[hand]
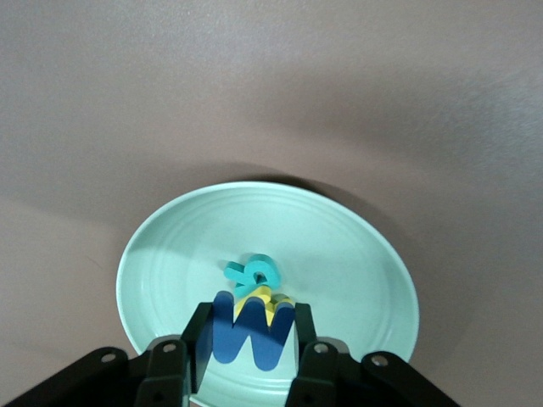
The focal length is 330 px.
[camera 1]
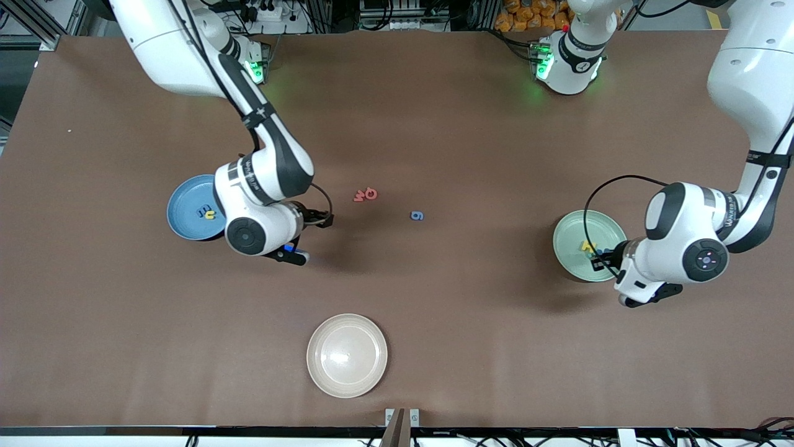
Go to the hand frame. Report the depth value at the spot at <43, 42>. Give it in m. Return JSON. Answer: {"value_m": 0.192}
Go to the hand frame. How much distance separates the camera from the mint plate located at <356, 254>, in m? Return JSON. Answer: {"value_m": 0.212}
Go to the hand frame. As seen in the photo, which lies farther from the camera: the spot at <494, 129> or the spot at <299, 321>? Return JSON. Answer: {"value": "spot at <494, 129>"}
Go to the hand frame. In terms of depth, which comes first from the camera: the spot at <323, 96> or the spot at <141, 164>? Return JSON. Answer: {"value": "spot at <323, 96>"}
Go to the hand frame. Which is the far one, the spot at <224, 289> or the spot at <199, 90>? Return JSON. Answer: {"value": "spot at <224, 289>"}
